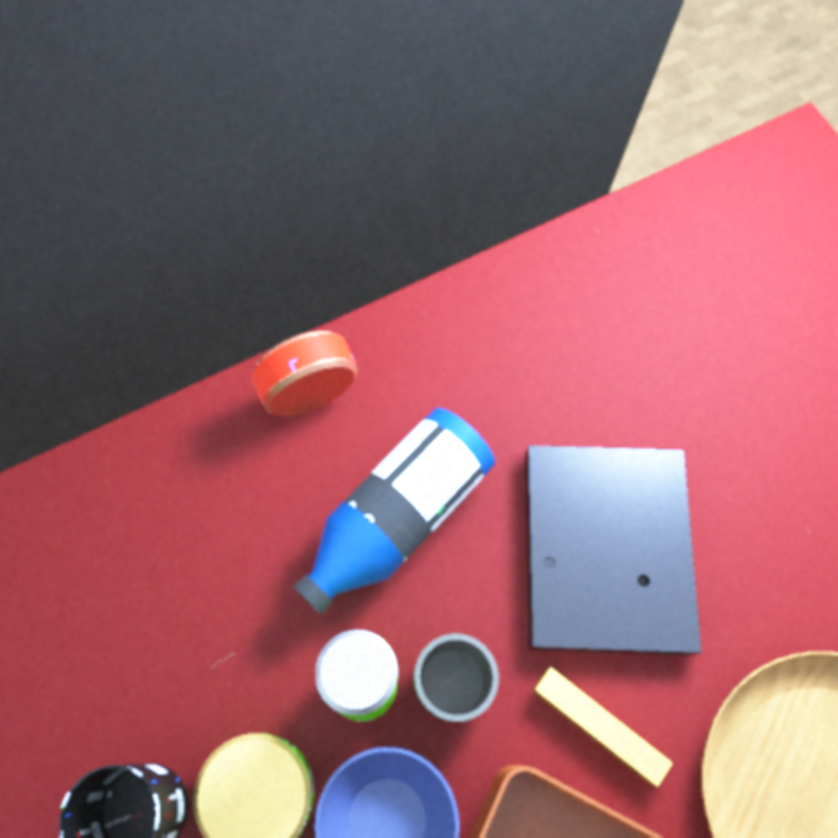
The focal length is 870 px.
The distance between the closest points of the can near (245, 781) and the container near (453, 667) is 97 mm.
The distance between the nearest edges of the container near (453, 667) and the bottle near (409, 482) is 60 mm.
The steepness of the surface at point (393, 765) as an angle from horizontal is 56°.
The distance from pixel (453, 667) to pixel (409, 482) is 153 mm.
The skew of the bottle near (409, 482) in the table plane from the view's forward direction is 38°.
